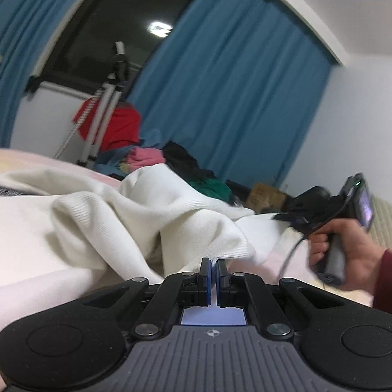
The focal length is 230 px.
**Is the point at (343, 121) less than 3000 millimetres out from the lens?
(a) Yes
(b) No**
(a) Yes

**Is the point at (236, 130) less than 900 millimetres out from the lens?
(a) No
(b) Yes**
(a) No

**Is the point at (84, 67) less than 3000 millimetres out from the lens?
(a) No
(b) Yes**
(b) Yes

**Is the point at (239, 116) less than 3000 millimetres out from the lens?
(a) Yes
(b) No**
(a) Yes

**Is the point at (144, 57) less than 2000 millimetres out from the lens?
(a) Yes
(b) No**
(a) Yes

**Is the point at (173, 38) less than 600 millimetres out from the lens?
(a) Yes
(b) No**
(b) No

